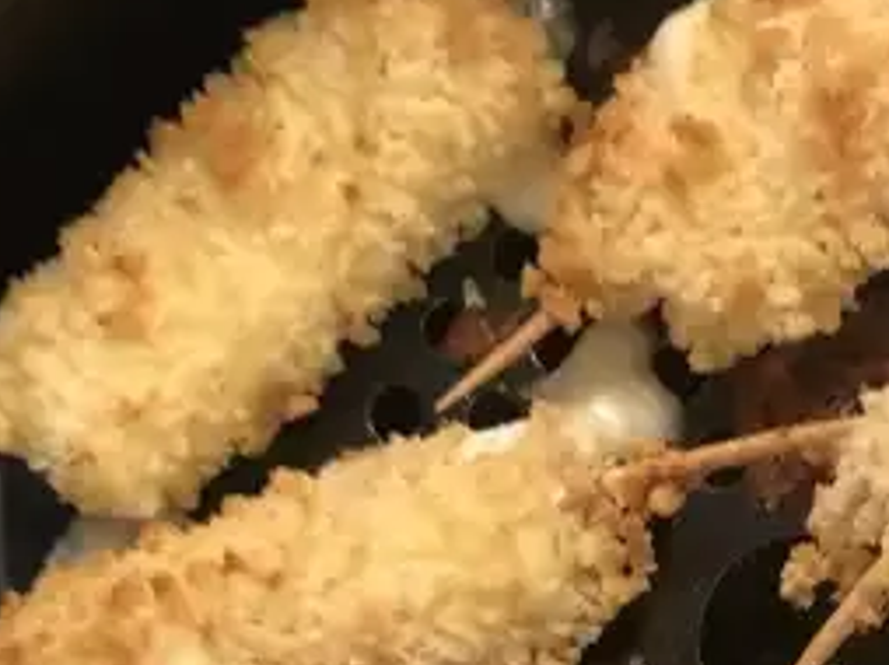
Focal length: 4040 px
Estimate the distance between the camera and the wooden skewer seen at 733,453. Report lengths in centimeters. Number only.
40.9
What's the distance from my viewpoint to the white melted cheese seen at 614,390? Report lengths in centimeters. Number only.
42.2
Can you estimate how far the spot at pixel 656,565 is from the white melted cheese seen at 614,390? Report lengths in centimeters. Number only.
1.9
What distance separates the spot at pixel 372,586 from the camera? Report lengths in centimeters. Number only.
40.8
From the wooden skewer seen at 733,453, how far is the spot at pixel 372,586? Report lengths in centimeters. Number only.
3.9
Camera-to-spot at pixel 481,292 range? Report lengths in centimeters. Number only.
43.3
